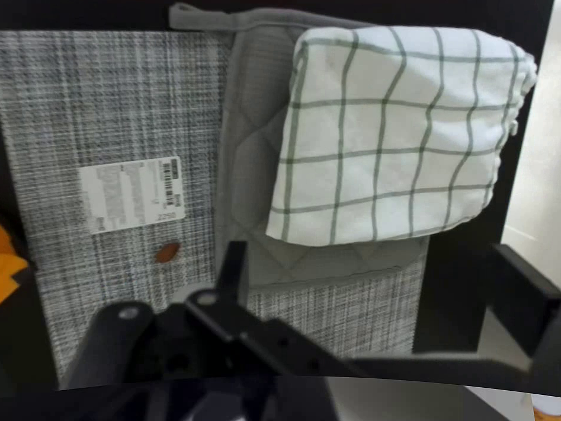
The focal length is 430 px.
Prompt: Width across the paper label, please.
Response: Width-wise, the paper label comes in at 1.7 in.

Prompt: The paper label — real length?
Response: At full length, the paper label measures close to 2.4 in.

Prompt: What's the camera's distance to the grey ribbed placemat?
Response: Looking through the camera, the grey ribbed placemat is about 9.7 in away.

